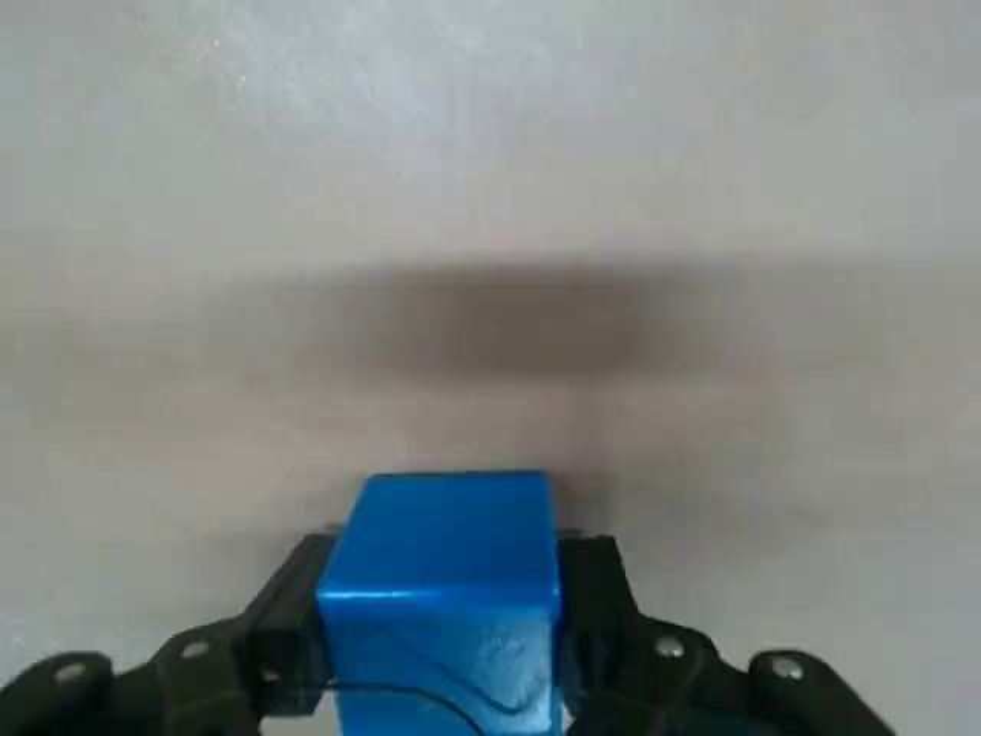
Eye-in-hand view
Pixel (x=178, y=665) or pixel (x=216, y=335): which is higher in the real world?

pixel (x=178, y=665)

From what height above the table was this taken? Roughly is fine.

15 cm

